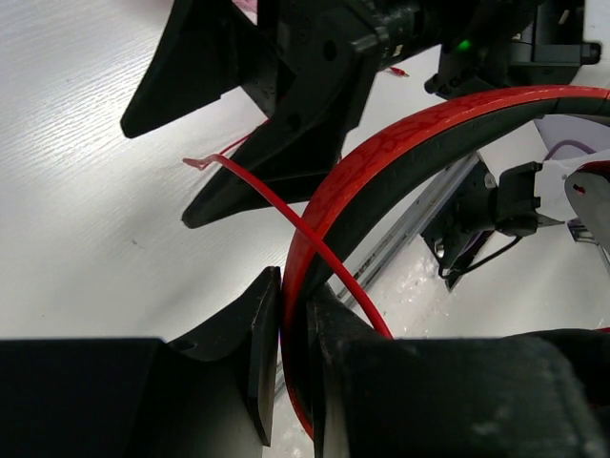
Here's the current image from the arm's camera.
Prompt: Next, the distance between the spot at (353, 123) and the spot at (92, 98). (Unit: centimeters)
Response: 27.9 cm.

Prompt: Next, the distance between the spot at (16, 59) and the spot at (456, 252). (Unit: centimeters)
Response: 56.5 cm.

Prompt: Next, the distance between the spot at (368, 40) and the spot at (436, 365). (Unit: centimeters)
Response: 12.9 cm.

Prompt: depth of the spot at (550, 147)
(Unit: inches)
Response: 28.9 in.

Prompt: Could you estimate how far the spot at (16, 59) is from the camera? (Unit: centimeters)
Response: 30.7 cm.

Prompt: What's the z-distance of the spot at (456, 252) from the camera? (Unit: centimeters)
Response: 57.0 cm.

